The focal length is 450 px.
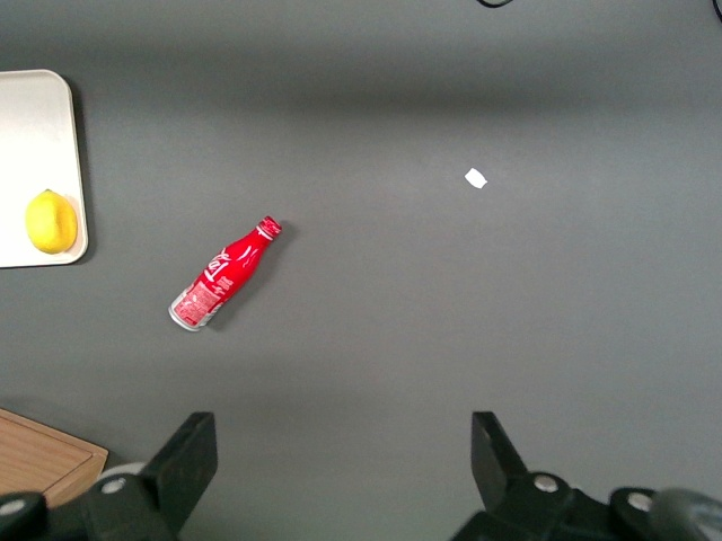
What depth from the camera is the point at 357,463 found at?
62.9cm

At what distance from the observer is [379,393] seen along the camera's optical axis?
614 millimetres

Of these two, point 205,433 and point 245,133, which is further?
point 245,133

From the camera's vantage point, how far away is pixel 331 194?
1.907ft

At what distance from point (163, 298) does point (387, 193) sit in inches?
12.88

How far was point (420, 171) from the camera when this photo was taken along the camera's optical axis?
1.895ft

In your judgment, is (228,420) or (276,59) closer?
(276,59)

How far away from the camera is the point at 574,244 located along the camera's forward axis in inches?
23.11

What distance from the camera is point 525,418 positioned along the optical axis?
622mm

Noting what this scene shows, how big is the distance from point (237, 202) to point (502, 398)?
44.5cm

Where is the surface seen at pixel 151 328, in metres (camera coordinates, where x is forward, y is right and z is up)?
(0.600, -0.289, -0.082)

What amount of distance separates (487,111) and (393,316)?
29.1 centimetres

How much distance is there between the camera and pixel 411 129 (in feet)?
1.877

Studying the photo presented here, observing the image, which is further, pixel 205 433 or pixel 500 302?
pixel 500 302

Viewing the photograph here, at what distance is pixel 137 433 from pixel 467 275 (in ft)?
1.639

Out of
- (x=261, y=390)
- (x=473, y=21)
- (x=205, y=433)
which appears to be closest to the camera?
(x=205, y=433)

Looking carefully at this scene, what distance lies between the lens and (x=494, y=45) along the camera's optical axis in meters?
0.561

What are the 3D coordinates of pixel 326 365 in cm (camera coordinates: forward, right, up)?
(60.9, -5.6, -13.4)

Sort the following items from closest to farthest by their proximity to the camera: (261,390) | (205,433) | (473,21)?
1. (205,433)
2. (473,21)
3. (261,390)

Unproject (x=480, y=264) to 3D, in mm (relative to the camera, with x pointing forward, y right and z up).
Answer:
(590, 148, 4)

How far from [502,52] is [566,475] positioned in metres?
0.599

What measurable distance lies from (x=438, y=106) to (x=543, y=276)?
26.1 centimetres

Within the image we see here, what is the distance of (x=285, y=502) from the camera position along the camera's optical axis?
0.638m
